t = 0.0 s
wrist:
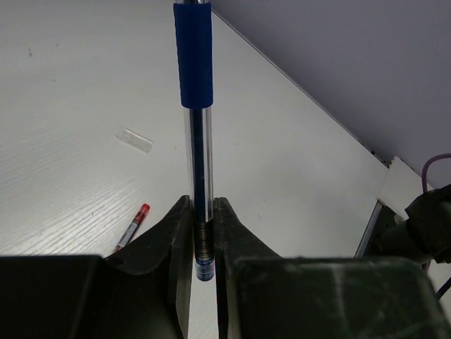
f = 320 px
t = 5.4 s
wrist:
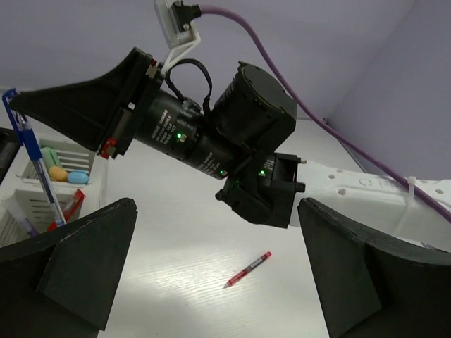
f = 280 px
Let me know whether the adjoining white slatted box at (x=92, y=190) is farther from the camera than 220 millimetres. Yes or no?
Yes.
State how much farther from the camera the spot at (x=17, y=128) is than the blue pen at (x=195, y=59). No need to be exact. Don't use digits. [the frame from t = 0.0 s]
Two hundred forty-six millimetres.
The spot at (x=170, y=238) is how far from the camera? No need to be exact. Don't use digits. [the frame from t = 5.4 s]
Four hundred ninety-two millimetres.
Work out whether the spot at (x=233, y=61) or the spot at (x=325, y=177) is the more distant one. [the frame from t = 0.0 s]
The spot at (x=233, y=61).
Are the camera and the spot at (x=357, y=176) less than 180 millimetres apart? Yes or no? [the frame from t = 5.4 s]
No.
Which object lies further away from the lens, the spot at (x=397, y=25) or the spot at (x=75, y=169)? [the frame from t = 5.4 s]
The spot at (x=397, y=25).
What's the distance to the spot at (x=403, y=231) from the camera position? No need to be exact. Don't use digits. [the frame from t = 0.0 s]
Four hundred forty-seven millimetres.
